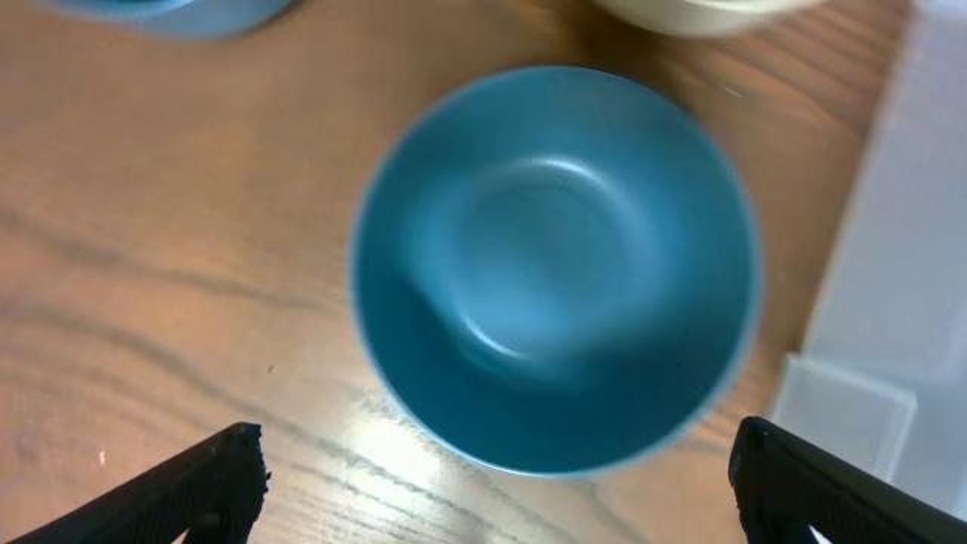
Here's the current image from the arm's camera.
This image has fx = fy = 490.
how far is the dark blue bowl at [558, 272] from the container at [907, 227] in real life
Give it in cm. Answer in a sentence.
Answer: The Euclidean distance from the container at [907, 227] to the dark blue bowl at [558, 272] measures 19.0cm.
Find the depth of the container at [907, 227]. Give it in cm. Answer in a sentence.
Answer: The image puts the container at [907, 227] at a depth of 26.1cm.
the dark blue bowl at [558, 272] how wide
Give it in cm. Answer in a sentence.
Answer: The real width of the dark blue bowl at [558, 272] is roughly 16.6cm.
